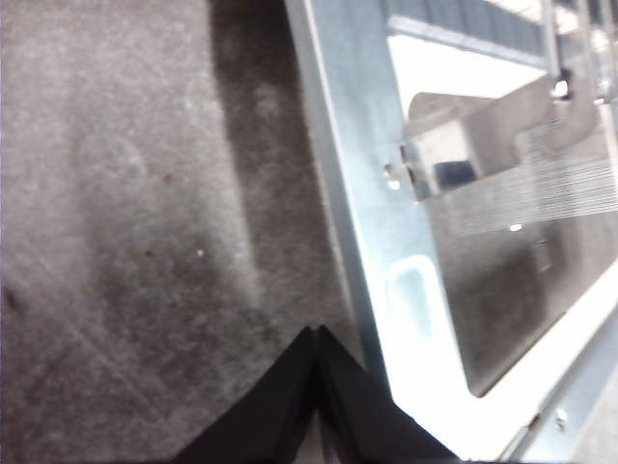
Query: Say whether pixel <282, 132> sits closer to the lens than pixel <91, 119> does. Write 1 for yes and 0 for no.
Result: 0
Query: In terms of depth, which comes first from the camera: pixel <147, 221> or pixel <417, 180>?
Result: pixel <147, 221>
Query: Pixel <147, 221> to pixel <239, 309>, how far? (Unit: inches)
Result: 1.4 in
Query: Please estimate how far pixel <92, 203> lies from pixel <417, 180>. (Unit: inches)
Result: 3.5 in
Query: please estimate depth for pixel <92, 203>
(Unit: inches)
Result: 3.9 in
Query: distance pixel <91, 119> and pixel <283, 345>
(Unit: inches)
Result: 3.1 in
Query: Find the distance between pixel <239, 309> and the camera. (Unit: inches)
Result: 4.9 in
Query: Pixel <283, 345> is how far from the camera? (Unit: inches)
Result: 5.2 in
